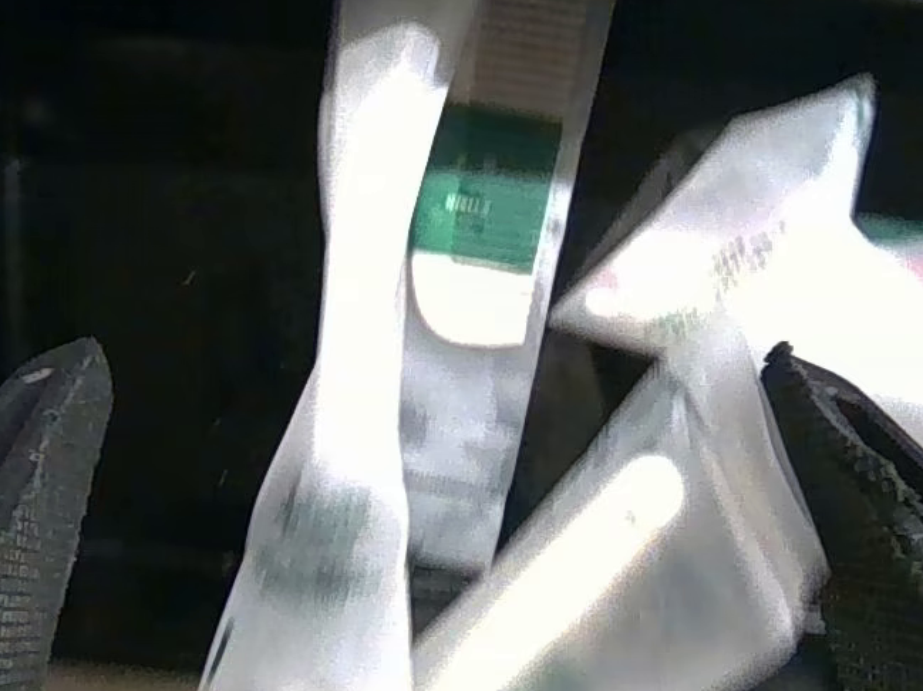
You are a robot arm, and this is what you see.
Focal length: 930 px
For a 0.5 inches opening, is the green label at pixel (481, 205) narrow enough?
Nope
